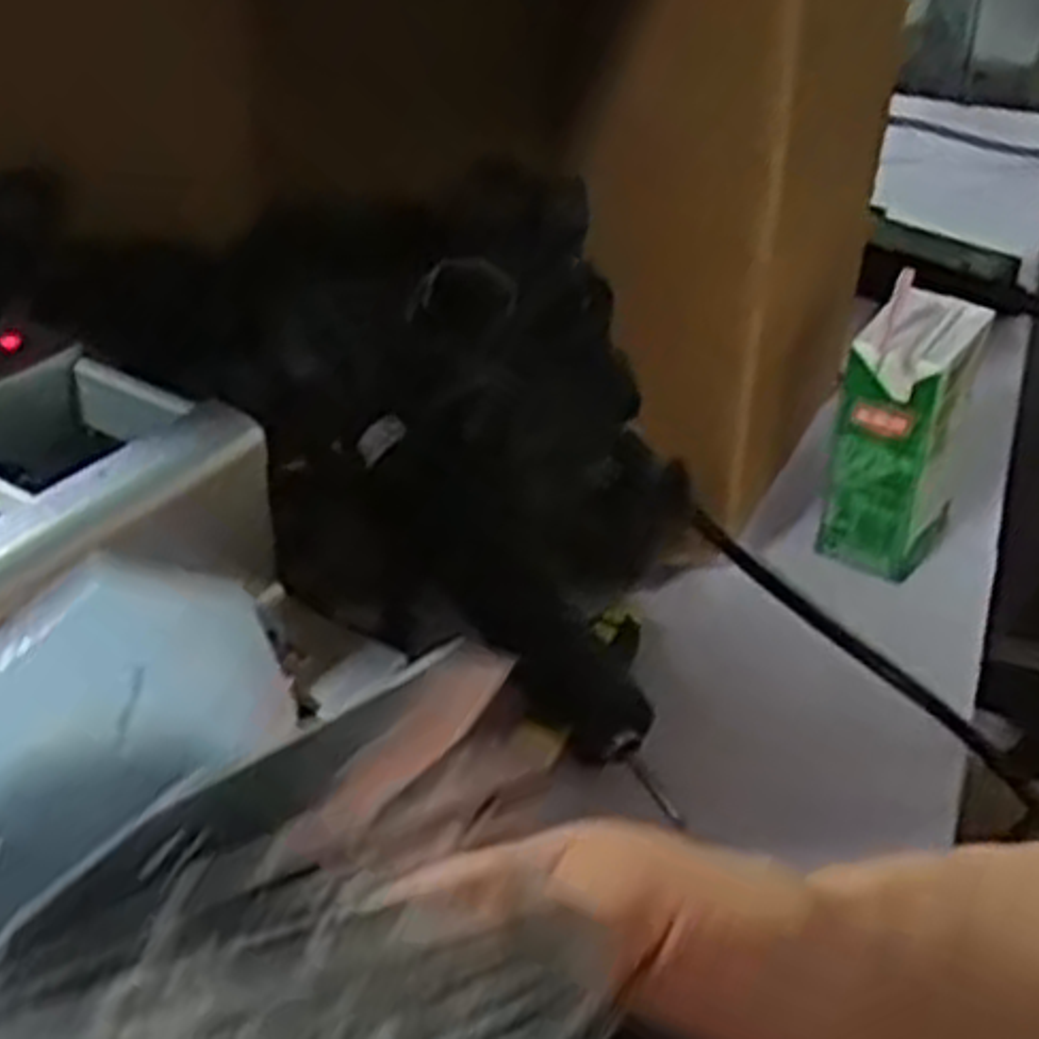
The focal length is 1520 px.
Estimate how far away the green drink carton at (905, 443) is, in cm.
64.9
